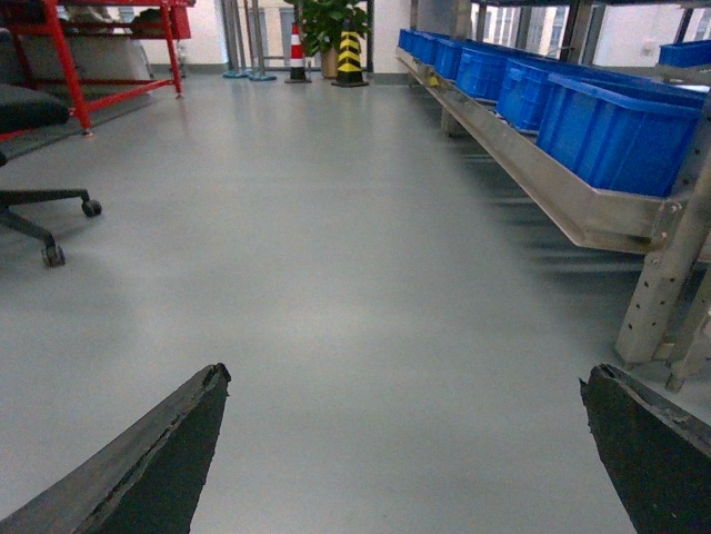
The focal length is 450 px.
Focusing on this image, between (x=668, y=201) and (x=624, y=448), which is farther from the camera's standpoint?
(x=668, y=201)

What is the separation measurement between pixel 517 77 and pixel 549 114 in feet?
1.07

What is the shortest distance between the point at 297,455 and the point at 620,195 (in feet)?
2.32

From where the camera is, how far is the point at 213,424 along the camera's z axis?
0.10 m

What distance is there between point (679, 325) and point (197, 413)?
1.24 metres

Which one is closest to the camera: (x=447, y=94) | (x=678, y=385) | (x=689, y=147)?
(x=689, y=147)

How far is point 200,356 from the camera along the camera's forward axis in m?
0.96

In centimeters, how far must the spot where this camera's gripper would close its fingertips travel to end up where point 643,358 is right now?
98.4

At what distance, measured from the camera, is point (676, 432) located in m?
0.07

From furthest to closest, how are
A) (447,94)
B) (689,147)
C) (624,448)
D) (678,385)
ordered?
(447,94) → (678,385) → (689,147) → (624,448)

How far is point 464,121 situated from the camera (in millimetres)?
1600

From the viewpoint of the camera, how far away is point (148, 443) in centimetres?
7.5

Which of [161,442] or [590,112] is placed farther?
[590,112]

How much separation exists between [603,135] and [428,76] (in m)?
1.77

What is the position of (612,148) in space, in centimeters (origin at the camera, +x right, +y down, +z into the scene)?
(44.1, -22.9, 78.1)

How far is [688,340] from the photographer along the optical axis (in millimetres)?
810

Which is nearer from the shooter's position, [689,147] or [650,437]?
[650,437]

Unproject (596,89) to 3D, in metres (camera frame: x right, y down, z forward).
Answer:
(0.428, -0.348, 0.812)

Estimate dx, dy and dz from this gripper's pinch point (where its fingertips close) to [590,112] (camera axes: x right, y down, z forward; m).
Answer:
(0.423, -0.337, 0.738)

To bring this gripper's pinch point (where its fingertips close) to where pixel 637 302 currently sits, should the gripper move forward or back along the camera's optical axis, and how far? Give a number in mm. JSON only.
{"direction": "forward", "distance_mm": 758}

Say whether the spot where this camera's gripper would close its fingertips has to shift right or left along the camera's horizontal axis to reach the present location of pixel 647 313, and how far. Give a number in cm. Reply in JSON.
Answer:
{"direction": "right", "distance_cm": 52.6}

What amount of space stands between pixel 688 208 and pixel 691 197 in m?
0.02

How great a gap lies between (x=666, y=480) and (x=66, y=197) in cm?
187.4

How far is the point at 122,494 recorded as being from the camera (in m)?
0.07

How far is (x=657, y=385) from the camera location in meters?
0.88

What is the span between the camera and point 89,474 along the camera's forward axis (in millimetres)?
69

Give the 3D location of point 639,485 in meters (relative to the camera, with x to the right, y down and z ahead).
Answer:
(0.052, 0.039, 0.082)
